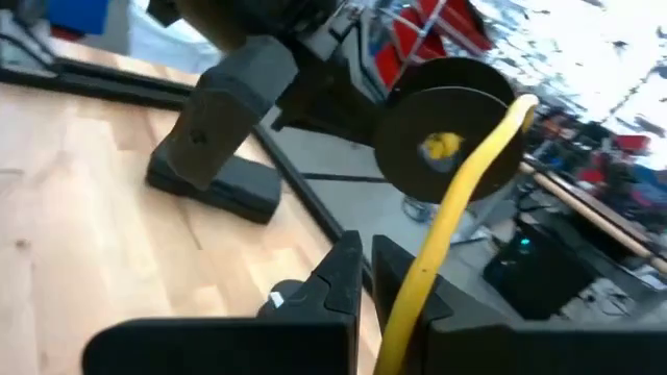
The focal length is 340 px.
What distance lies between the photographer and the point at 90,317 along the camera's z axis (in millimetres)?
253

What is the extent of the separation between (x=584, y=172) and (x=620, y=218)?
0.603 meters

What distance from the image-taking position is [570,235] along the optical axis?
204.0cm

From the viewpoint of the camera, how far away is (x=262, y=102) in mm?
102

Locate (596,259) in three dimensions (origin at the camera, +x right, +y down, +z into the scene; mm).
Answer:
(1521, 411, 1951)

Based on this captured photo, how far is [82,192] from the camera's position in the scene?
1.114ft

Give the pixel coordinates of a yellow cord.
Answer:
(410, 297)

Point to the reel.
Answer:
[452, 124]

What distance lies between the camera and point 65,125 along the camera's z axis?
0.402m

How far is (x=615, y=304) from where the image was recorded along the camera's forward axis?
6.576ft

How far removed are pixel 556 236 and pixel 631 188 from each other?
86.3cm

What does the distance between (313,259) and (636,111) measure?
12.296ft

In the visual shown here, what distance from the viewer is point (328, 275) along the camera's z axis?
0.075 meters

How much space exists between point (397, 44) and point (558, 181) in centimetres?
169.2

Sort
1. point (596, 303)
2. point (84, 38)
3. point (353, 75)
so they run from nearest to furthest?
point (353, 75) → point (84, 38) → point (596, 303)

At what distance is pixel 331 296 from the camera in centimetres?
6.5

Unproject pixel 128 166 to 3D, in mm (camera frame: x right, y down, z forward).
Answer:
(-248, -28, 401)

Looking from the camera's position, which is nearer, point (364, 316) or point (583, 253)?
point (364, 316)

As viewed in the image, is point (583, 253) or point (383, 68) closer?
point (583, 253)
